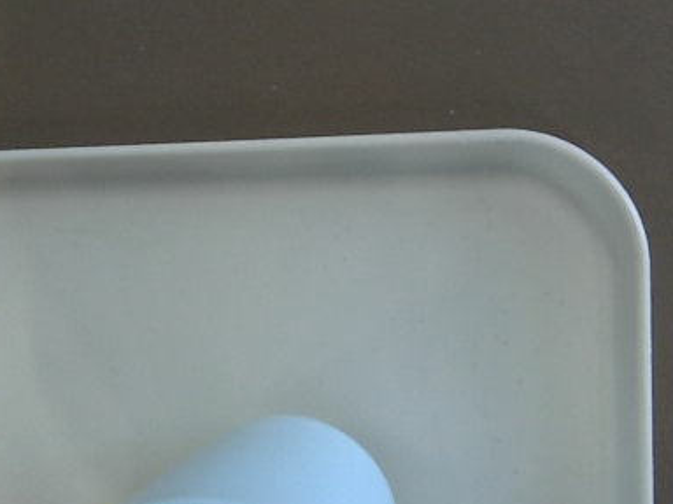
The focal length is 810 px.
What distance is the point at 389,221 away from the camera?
21.5cm

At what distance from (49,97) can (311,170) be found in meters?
0.08

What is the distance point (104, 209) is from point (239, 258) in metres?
0.04

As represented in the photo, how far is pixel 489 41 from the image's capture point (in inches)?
8.18

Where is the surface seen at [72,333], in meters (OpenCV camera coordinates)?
(-0.074, 0.023, 0.230)

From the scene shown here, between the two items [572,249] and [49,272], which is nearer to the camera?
[572,249]

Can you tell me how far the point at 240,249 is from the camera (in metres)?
0.22

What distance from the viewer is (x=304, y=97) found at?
0.22m

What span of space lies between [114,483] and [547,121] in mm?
156

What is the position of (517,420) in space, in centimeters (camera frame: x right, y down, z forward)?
(4.8, 4.4, 21.5)

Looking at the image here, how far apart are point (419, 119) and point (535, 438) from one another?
8.9 cm

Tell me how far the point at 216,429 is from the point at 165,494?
2.8cm

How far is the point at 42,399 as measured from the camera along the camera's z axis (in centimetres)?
23.4

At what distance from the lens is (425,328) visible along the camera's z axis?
0.22 m

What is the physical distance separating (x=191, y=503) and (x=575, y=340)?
104 millimetres

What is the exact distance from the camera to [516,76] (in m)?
0.21

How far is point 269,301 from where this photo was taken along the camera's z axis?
221mm

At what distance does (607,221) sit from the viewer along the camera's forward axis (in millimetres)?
202

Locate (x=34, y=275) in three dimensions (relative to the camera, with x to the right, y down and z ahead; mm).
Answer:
(-85, 7, 230)

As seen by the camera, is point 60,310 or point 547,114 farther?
point 60,310

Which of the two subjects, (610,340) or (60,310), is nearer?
(610,340)
